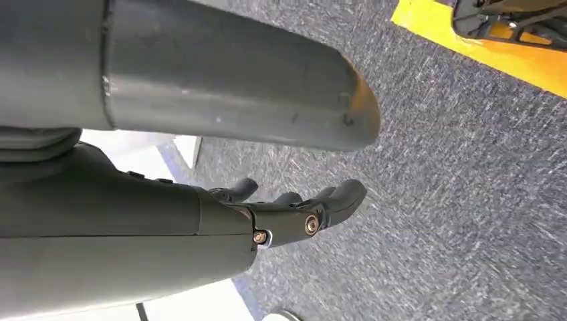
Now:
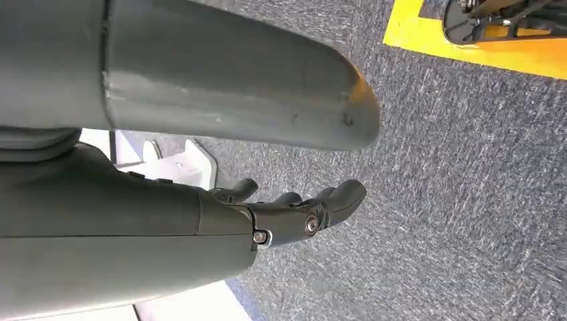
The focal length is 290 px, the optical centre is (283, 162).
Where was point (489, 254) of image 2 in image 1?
[445, 240]
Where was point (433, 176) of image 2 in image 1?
[411, 163]
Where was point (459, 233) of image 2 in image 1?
[424, 218]
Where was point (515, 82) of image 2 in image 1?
[506, 86]
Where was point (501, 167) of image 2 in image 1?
[474, 165]
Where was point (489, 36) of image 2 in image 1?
[493, 35]
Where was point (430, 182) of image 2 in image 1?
[408, 168]
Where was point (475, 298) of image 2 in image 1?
[424, 276]
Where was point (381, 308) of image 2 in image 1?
[342, 272]
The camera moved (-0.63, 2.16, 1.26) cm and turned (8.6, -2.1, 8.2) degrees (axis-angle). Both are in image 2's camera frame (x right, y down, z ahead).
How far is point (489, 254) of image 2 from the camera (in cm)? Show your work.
Same point in image 1: (445, 240)
Lens distortion: small
Corrected for the turn = (445, 240) rotated by (-8.6, 2.1, -8.2) degrees = (481, 264)
Parallax in y = 264 - 254 = 10 px
Pixels from centre = 264 - 162 = 102 px
Depth = (focal length · move down - pixels from centre · move ahead) / parallax = (290 · 2.16 - 102 · 1.26) / 10 = (626.4 - 128.52) / 10 = 497.88 / 10 = 49.8 cm
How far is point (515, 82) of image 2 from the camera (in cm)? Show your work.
Same point in image 1: (506, 86)
Lens distortion: small
Corrected for the turn = (506, 86) rotated by (-8.6, 2.1, -8.2) degrees = (505, 98)
Parallax in y = 98 - 82 = 16 px
Pixels from centre = 98 - 162 = -64 px
Depth = (focal length · move down - pixels from centre · move ahead) / parallax = (290 · 2.16 - (-64) · 1.26) / 16 = (626.4 - (-80.64)) / 16 = 707.04 / 16 = 44.2 cm
